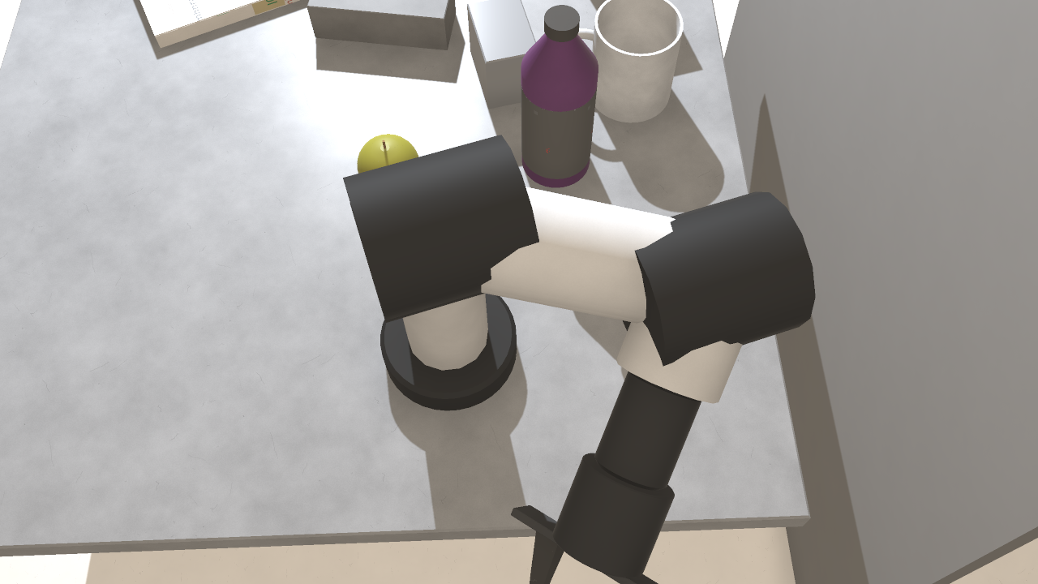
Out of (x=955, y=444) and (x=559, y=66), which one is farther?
(x=955, y=444)

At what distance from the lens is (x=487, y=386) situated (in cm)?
79.9

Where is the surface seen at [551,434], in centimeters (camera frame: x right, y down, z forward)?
(2.9, 12.4, 80.9)

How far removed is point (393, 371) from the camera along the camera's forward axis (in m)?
0.803

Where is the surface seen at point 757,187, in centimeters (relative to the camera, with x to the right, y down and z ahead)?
(41.7, -18.3, 162.6)

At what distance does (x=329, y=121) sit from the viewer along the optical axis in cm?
97.9

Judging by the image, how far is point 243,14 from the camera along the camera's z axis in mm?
1045

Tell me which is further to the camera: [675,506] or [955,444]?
[955,444]

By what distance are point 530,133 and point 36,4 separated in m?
0.622

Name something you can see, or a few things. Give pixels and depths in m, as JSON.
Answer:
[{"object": "block", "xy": [385, 21], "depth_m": 0.999}, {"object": "mug", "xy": [630, 74], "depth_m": 0.911}]

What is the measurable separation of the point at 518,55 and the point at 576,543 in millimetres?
521

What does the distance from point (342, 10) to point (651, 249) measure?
583mm

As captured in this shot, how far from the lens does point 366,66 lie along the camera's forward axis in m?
1.015

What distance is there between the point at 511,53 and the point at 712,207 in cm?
40.7

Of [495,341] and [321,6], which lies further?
[321,6]

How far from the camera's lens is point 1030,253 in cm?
78.3

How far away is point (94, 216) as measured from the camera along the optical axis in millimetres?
923

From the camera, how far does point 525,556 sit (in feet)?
4.935
